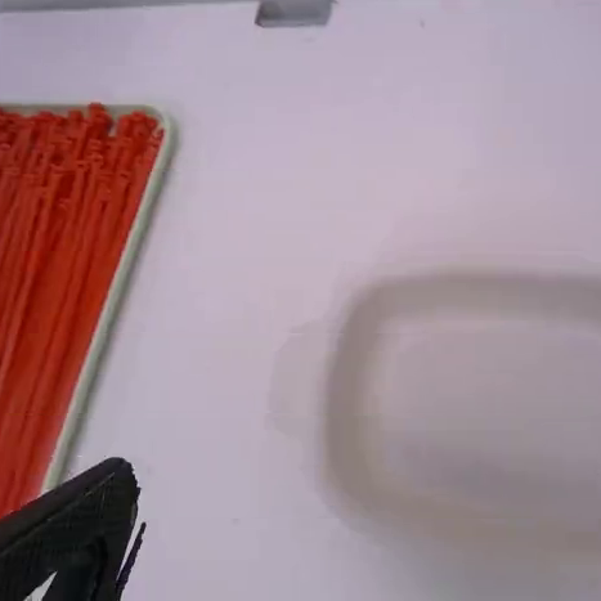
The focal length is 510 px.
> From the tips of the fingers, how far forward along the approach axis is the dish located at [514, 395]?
~6.1 inches
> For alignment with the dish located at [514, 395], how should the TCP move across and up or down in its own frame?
3.0 inches to the right / 3.8 inches down
